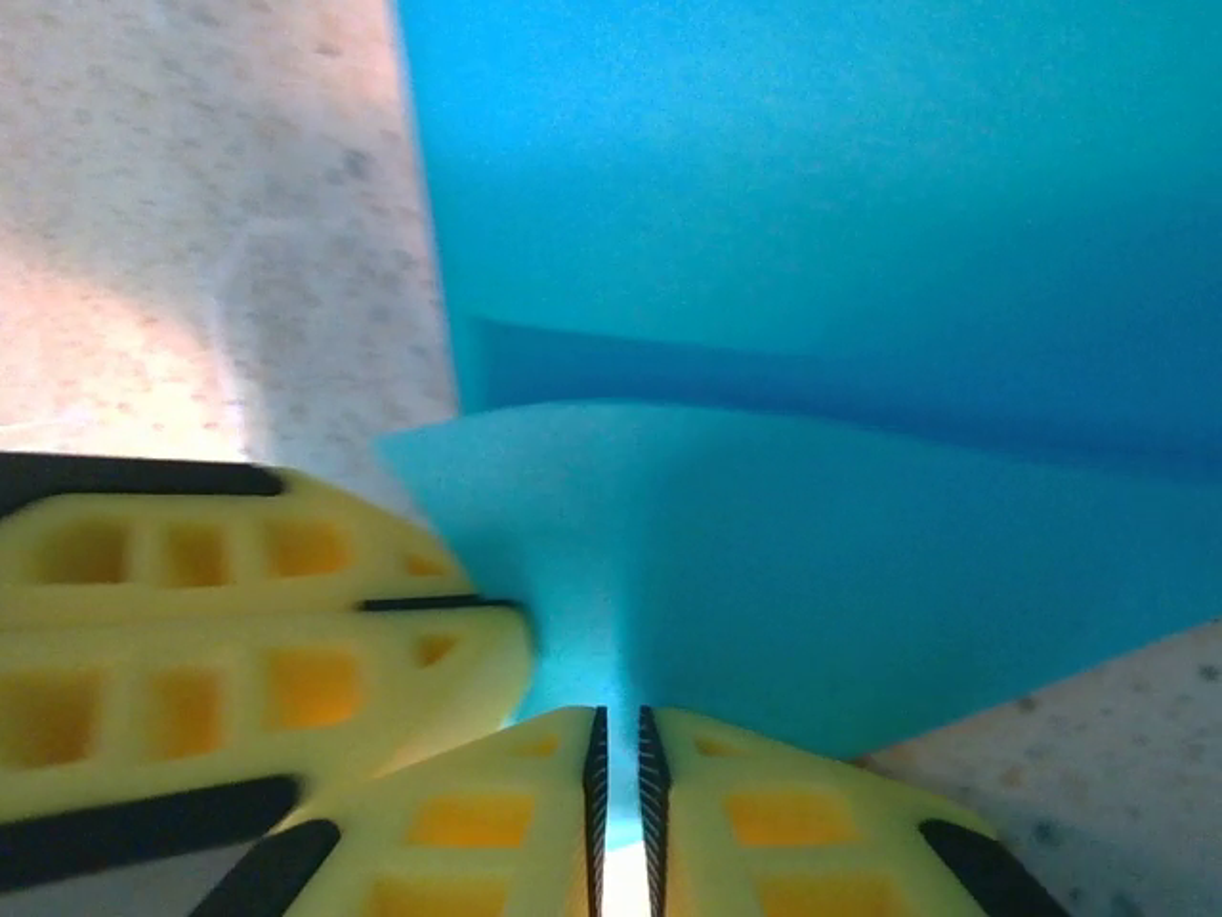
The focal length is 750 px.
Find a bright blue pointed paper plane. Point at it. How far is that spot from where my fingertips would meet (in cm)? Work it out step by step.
Where the fingertips would meet: at (624, 744), depth ~ 9.3 cm
Bright blue pointed paper plane: at (829, 587), depth ~ 7.0 cm
Forward = object depth - fingertip depth = 7.0 - 9.3 = -2.3 cm
Right of the fingertips ~ 1.9 cm
Down from the fingertips ~ -2.3 cm
Total distance = sqrt(forward**2 + right**2 + down**2) = sqrt((-2.3)**2 + 1.9**2 + (-2.3)**2) = 3.8 cm
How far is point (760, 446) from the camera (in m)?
0.071
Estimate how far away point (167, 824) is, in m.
0.066
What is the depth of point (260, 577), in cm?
8.8
